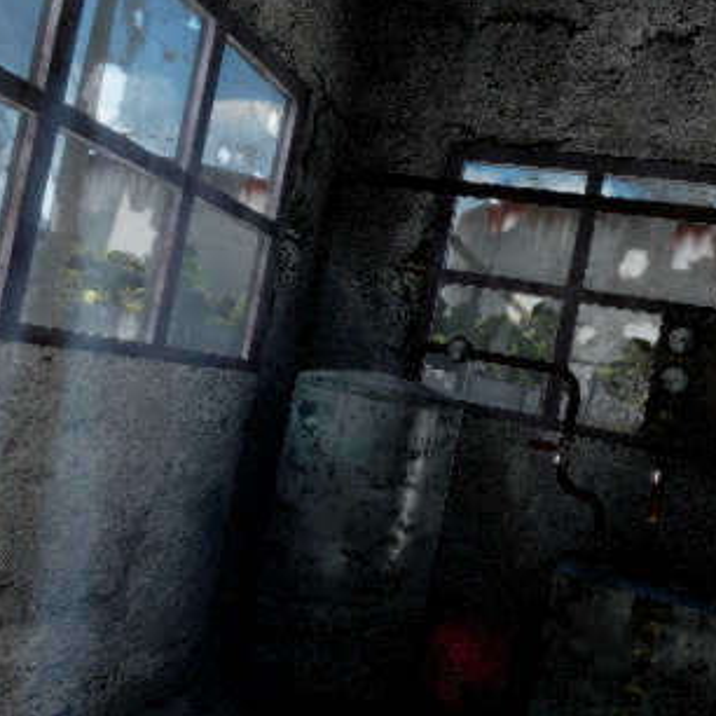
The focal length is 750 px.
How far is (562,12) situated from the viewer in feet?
22.4

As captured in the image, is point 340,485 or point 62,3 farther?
point 340,485

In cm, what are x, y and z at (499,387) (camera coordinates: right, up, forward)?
(759, -156, 3936)

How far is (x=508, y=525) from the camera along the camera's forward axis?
662 centimetres

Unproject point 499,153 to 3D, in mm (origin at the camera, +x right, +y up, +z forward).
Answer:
(1342, 1914, 6969)

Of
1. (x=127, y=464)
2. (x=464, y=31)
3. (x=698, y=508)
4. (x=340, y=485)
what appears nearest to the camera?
(x=127, y=464)

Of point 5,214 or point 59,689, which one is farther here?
point 59,689

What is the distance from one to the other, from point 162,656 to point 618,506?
3921 millimetres

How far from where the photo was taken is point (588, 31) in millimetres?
6736

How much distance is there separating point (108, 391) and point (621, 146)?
4769mm

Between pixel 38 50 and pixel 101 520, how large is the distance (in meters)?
2.81

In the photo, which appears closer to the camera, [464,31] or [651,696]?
[651,696]

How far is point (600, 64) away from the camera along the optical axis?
21.9ft

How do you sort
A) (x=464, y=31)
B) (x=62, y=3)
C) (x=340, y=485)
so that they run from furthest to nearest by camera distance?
(x=464, y=31) → (x=340, y=485) → (x=62, y=3)

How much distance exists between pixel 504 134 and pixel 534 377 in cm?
3584

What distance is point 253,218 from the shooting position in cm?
607

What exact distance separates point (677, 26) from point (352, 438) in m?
4.59

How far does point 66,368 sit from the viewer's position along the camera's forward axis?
4376 mm

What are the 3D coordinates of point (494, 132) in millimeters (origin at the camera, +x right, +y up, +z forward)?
(1296, 2108, 6961)

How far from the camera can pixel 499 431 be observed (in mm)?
6716

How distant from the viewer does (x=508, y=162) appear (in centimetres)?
693

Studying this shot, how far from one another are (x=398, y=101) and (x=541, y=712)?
218 inches

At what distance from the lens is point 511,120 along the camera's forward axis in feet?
22.7
